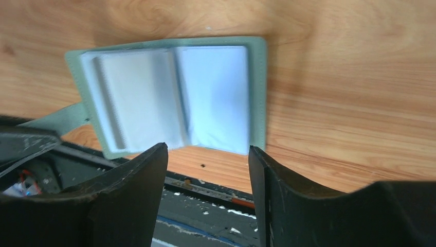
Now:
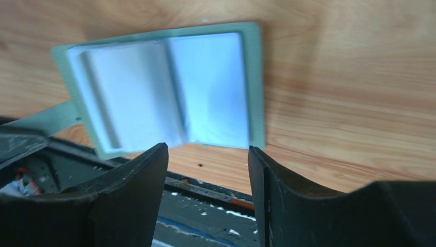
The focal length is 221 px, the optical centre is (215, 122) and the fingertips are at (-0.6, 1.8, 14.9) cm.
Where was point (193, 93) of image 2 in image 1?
[197, 99]
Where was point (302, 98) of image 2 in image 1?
[300, 101]
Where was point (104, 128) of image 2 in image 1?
[111, 129]
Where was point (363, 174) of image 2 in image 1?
[358, 172]
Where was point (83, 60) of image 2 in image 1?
[95, 64]
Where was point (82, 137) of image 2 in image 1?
[86, 139]
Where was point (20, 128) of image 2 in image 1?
[35, 128]
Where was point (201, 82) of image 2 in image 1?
[205, 89]
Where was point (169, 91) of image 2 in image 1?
[175, 96]
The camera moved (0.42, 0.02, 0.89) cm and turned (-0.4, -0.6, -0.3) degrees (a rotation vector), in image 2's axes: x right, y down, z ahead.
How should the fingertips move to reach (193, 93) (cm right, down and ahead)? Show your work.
Same point in image 1: (197, 99)
Lens distortion: small
Corrected for the turn = (197, 99) rotated by (0.4, 0.6, 0.3) degrees = (199, 97)
Shift in x = 199 - 193 = 6 px, too small to triangulate
Depth by eye ≈ 18.1 cm
Right of the camera = (x - centre x) * depth / focal length = (193 - 215) * 18.1 / 221 = -1.8 cm
Down from the camera = (y - centre y) * depth / focal length = (93 - 122) * 18.1 / 221 = -2.4 cm
From the fingertips = (right, down, depth) - fingertips = (-1.8, -2.4, 18.1) - (-0.6, 1.8, 14.9) = (-1.2, -4.2, 3.2) cm
Between the fingers? no
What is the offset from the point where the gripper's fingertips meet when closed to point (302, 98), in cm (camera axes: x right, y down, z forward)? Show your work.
Same point in image 1: (300, 101)
Lens distortion: small
Corrected for the turn = (300, 101) rotated by (0.4, 0.6, 0.3) degrees = (303, 100)
Shift in y = 100 - 98 = 2 px, too small to triangulate
Depth by eye ≈ 16.1 cm
Right of the camera = (x - centre x) * depth / focal length = (302 - 215) * 16.1 / 221 = 6.3 cm
Down from the camera = (y - centre y) * depth / focal length = (98 - 122) * 16.1 / 221 = -1.7 cm
From the fingertips = (right, down, depth) - fingertips = (6.3, -1.7, 16.1) - (-0.6, 1.8, 14.9) = (6.9, -3.5, 1.2) cm
Between the fingers? no
